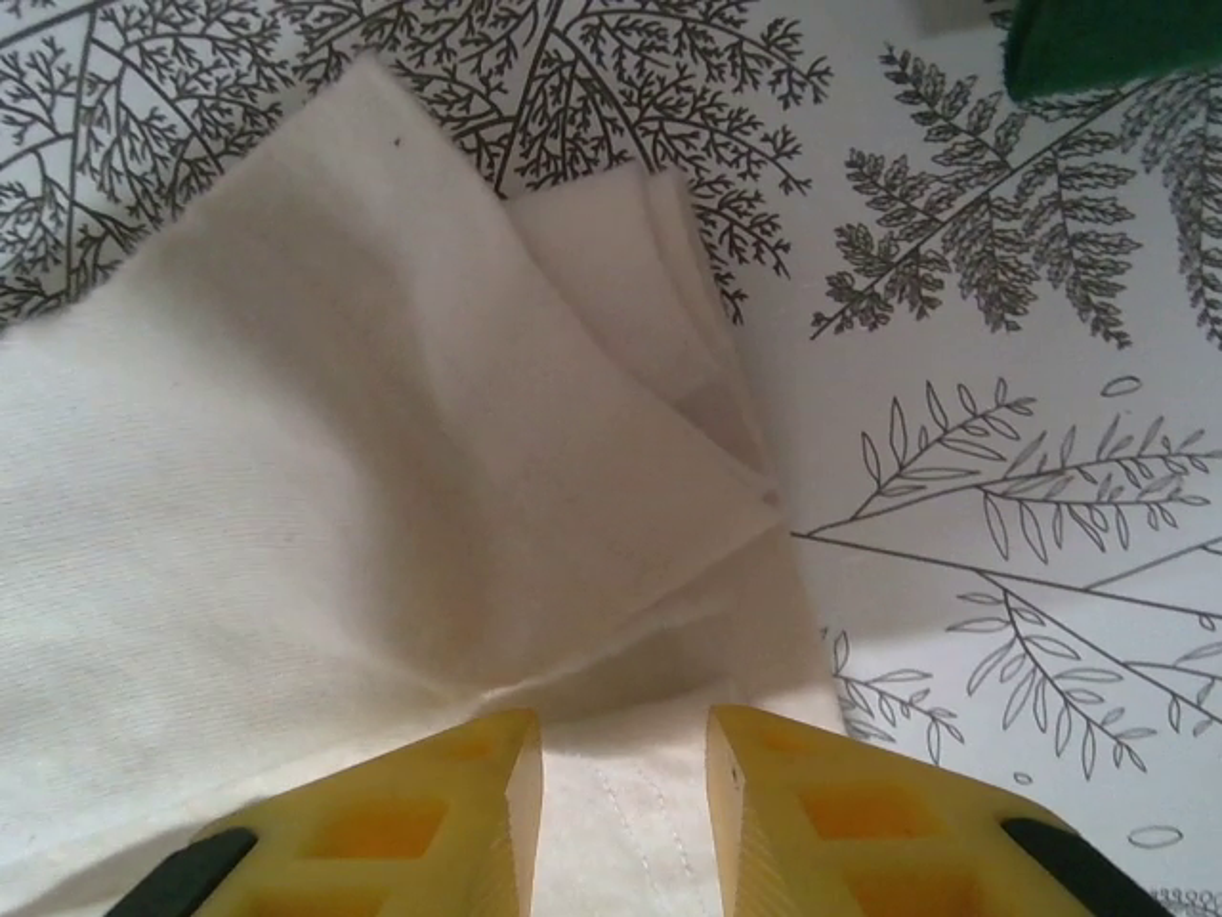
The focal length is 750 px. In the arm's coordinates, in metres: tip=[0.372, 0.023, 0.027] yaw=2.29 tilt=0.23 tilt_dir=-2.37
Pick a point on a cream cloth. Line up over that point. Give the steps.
Cream cloth: pixel (388, 457)
Spot straight below the gripper: (625, 703)
Error right in the image ≈ -0.029 m
Error up in the image ≈ 0.036 m
Image right, in the arm's axes = (cos(yaw), sin(yaw)) = (cos(2.29), sin(2.29)) = (-0.659, 0.752)
Image up, in the arm's axes = (-sin(yaw), cos(yaw)) = (-0.752, -0.659)
Move = error right × image right + error up × image up = -0.029 × (-0.659, 0.752) + 0.036 × (-0.752, -0.659) = (-0.008, -0.046) m
Goal = tip + move = (0.372, 0.023) + (-0.008, -0.046) = (0.364, -0.023) m
Length of the move = √((-0.008)² + (-0.046)²) = 0.047 m
Lined up to begin with (within 0.02 m)? 0.047 ≥ 0.02, so no
